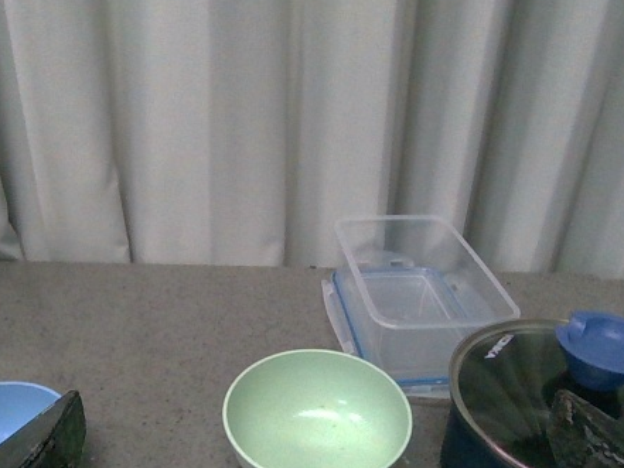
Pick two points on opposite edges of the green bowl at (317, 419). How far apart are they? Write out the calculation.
Physical size ~ 13.0 cm
Edges: (225, 428), (411, 428)
Size in pixels = 411 - 225 = 186 px
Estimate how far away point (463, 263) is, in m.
0.600
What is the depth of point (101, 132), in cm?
61.1
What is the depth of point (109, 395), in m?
0.502
